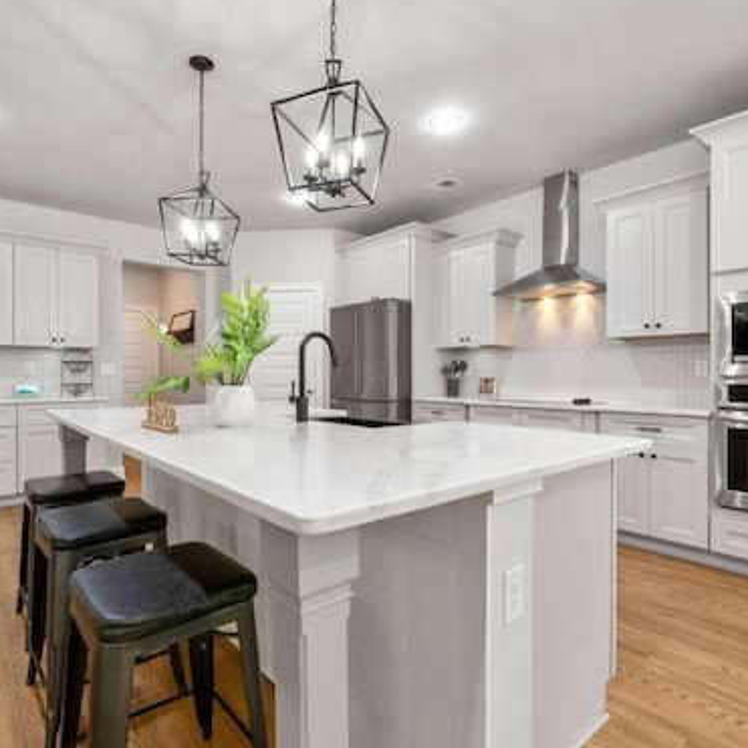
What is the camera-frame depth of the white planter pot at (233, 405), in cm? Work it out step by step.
Opposite edges: (209, 404), (256, 404)
True span parallel to the image plane ≈ 19.1 cm
Apparent span = 256 − 209 = 47 px
Focal length ≈ 520 px
Distance = focal length × true span / apparent span = 520 × 19.1 / 47 = 211.3 cm
